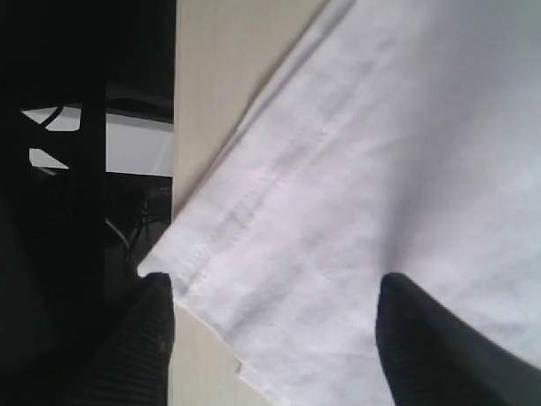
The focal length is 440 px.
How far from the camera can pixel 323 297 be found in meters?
0.161

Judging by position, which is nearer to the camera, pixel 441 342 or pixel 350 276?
pixel 441 342

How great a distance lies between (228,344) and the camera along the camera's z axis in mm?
177

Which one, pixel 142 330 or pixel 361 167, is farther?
pixel 361 167

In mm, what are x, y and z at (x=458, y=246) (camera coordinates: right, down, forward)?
(61, 14, 142)

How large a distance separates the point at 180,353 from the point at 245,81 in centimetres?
11.4

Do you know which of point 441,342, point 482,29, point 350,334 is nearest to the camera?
point 441,342

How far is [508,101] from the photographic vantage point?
0.436 ft

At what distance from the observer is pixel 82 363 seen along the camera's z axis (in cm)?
7.5

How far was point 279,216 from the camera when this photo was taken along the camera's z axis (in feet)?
0.521

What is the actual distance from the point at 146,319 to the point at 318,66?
0.313ft

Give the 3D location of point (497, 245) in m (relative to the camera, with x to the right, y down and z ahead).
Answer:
(0.070, 0.013, 0.137)

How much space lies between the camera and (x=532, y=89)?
131mm

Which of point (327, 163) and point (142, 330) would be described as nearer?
point (142, 330)

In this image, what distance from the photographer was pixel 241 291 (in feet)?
0.554

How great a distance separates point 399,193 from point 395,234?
0.014m

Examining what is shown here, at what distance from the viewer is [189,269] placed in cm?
16.7

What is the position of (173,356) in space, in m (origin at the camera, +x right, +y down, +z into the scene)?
(-0.040, 0.064, 0.186)

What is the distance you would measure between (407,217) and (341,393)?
0.235ft

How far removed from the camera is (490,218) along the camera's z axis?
137mm

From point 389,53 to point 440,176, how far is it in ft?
0.141

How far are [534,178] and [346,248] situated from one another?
0.062 meters

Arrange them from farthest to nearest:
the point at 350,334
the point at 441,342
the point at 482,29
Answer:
1. the point at 350,334
2. the point at 482,29
3. the point at 441,342
